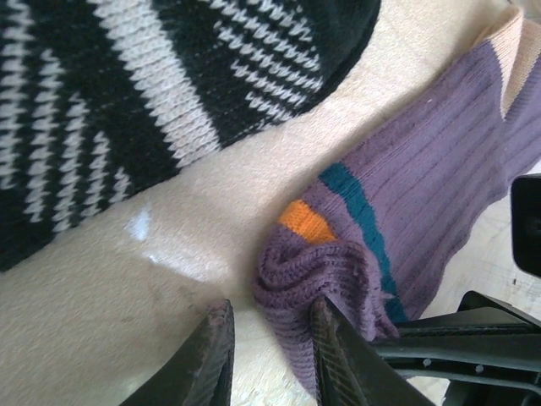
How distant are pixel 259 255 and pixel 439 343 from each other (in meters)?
0.07

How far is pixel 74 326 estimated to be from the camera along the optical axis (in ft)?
0.24

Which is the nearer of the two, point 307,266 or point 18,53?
point 18,53

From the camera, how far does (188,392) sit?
5.3 cm

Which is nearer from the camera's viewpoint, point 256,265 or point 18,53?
point 18,53

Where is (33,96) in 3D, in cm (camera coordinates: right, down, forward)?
(-3.7, -1.7, 5.2)

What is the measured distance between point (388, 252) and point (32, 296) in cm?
11.6

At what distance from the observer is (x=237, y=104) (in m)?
0.07

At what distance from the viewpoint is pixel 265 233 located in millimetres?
100

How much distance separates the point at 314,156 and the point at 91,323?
7.7 cm

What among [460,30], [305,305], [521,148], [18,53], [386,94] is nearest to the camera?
[18,53]

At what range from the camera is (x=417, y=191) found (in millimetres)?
136

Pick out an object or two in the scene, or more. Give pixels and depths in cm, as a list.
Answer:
- purple sock [439,186]: 14.7 cm

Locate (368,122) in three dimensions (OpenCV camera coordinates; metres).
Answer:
(0.037, -0.029, 0.120)

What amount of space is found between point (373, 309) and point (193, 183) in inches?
2.85

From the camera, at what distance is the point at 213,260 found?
91 millimetres

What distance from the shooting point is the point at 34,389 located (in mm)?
70

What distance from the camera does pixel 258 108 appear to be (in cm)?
7.5
